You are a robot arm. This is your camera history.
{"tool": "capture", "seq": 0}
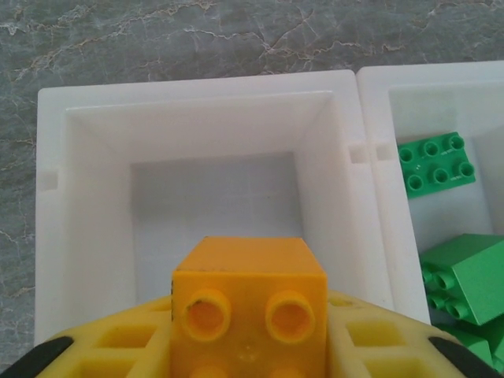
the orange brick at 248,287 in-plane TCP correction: Left: 0.001 metres; up: 0.028 metres.
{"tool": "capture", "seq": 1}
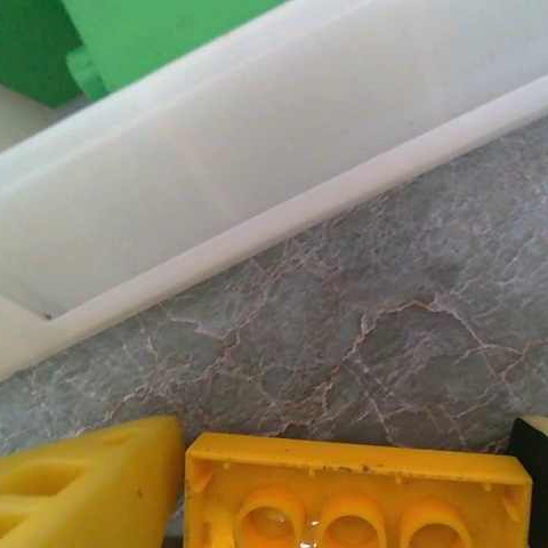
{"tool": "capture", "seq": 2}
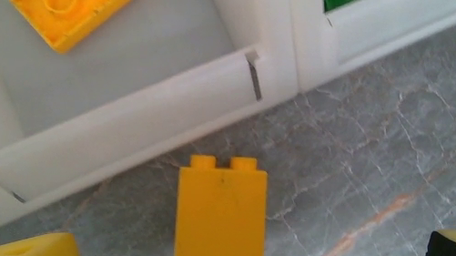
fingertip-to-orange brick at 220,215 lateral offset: Left: 0.010 metres.
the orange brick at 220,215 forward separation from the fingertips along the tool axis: 0.031 metres.
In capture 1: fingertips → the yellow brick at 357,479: 0.015 metres.
